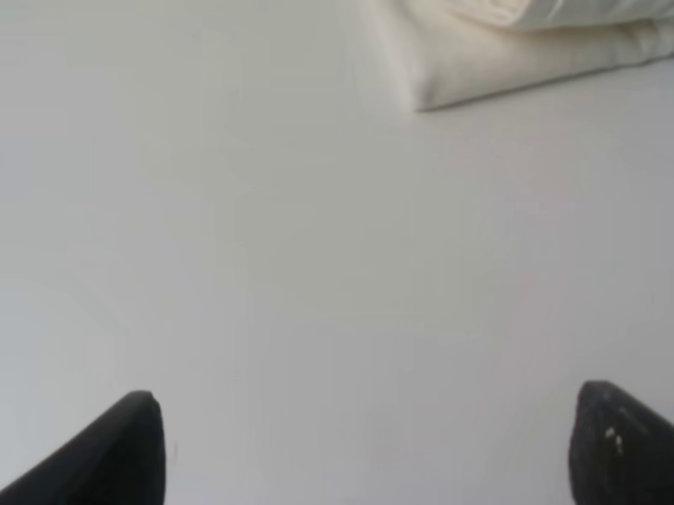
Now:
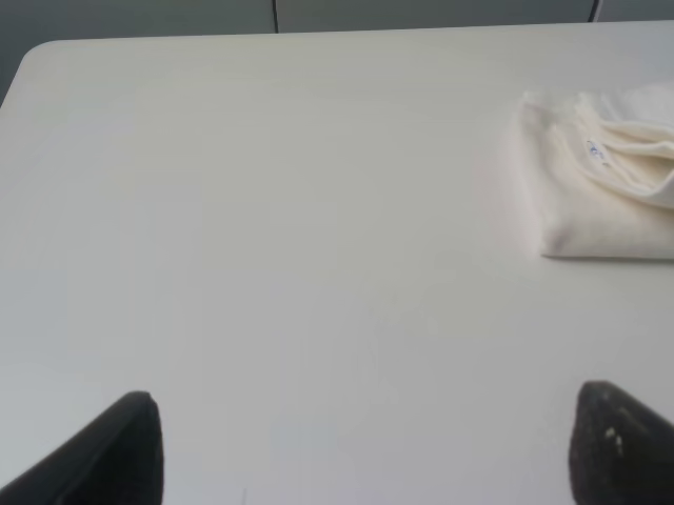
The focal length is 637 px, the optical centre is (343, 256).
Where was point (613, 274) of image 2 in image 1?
[489, 113]
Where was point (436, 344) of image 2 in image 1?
[328, 240]
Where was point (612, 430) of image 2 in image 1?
on the gripper
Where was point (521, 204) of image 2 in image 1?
[384, 56]
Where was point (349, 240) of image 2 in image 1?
[211, 146]
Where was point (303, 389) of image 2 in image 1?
[204, 326]
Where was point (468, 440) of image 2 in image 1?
[377, 330]
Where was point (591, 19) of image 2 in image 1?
out of view
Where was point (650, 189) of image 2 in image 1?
[512, 14]
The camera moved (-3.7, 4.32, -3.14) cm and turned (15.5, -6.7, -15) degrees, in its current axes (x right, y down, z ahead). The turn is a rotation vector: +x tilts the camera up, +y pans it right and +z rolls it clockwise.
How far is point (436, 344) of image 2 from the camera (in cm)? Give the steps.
In image 1: (328, 240)
Lens distortion: small
Corrected for the turn = (328, 240) rotated by (-15.5, 6.7, 15) degrees = (385, 420)
Shift in y = 420 - 344 = 76 px
Pixels from centre = 420 - 256 = 164 px
Depth = (focal length × move down - pixels from centre × move ahead) / shift = (637 × 4.32 - 164 × (-3.14)) / 76 = (2751.84 - (-514.96)) / 76 = 3266.8 / 76 = 43.0 cm
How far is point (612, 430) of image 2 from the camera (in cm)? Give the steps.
In image 1: it moves with the camera, so can't triangulate
Depth ≈ 10.6 cm
